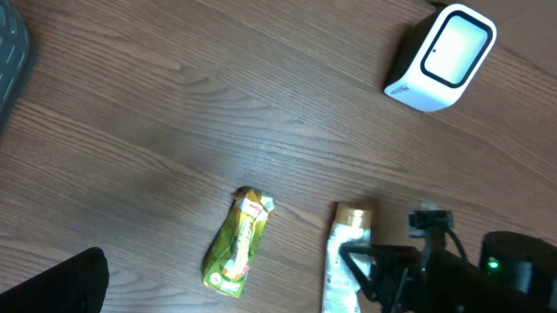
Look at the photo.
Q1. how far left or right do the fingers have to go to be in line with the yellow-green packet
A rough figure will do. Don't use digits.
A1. Left four centimetres

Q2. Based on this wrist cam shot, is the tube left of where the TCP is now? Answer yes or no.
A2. No

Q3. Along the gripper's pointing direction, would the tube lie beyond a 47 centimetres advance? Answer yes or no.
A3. No

